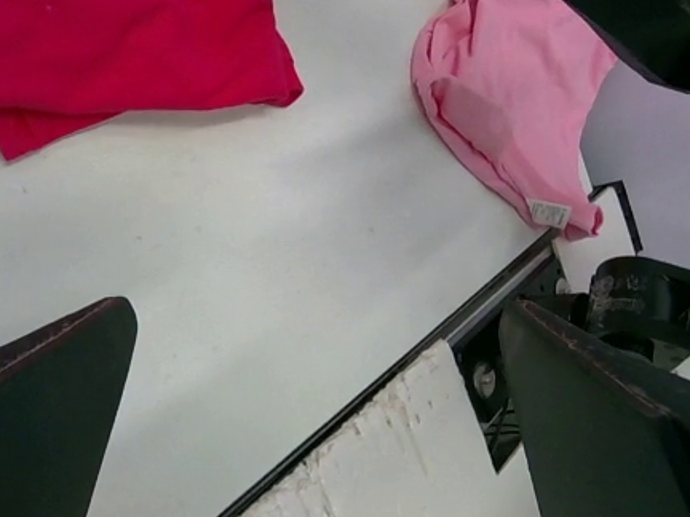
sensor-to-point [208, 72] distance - 0.335 m
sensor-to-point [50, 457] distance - 0.109 m
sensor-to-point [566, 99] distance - 0.642 m
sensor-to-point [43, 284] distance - 0.289 m
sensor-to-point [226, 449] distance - 0.344 m
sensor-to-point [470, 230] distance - 0.532 m
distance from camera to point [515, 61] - 0.568 m
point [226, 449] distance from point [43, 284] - 0.131 m
